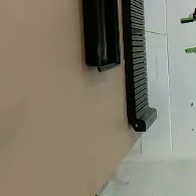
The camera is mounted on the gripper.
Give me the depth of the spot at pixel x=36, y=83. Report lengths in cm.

47.6 centimetres

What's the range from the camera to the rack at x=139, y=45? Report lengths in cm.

97.8 centimetres

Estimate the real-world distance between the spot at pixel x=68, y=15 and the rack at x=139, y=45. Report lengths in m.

0.429 metres

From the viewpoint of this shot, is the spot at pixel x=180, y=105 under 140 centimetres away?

nope

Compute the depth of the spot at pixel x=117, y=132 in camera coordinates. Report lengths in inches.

32.8 inches

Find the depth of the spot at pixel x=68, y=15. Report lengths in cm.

57.9 centimetres

